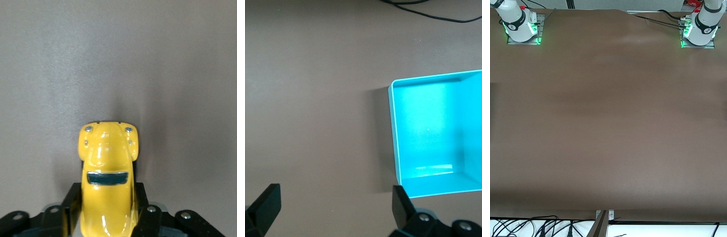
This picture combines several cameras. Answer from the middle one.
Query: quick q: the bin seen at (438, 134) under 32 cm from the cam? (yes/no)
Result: no
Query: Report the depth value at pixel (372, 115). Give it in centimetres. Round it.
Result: Its depth is about 60 cm.
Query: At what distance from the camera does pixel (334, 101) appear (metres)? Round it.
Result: 0.59 m or so.
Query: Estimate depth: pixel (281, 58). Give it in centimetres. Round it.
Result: The depth is 56 cm.
